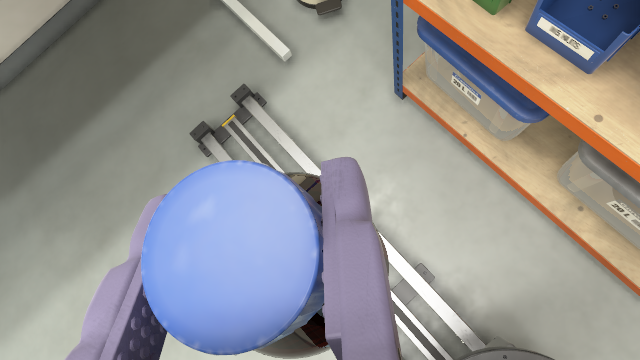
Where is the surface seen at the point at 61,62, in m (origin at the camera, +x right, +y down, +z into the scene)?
(-1.131, -0.514, 1.656)

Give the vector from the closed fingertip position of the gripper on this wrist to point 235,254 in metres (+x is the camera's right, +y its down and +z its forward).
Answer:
(-0.022, 0.018, -0.027)

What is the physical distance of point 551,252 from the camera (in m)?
1.088

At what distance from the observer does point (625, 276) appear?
95.4cm

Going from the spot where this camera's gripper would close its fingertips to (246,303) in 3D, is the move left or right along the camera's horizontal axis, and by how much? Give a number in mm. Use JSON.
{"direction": "left", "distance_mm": 19}

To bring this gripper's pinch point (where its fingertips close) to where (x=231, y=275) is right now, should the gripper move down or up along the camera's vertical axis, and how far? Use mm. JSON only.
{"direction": "down", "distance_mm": 23}

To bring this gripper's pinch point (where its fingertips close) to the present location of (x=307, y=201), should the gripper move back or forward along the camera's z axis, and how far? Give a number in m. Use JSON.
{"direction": "back", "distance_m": 0.027}

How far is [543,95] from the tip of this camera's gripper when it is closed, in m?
0.714

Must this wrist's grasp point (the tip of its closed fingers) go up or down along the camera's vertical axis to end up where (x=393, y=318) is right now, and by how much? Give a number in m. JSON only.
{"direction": "down", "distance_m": 0.028}

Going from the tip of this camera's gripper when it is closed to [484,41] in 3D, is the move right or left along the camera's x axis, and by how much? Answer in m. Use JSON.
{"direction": "right", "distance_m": 0.316}

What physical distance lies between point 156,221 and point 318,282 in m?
0.045

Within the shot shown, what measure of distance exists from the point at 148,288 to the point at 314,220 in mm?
45

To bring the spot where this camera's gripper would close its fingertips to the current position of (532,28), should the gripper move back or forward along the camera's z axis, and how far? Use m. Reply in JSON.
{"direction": "forward", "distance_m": 0.578}

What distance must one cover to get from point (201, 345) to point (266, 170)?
0.044m

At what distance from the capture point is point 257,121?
1.387 metres

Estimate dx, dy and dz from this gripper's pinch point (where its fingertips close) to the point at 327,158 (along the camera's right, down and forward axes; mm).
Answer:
(24, -74, 1178)

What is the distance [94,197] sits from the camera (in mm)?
1452

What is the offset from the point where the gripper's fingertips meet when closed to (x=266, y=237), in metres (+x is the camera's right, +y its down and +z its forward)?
(-0.014, 0.014, -0.028)

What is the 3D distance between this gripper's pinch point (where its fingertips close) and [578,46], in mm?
716

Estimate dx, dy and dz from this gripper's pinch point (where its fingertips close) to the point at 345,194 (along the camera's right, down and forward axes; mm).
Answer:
(5, 4, -19)
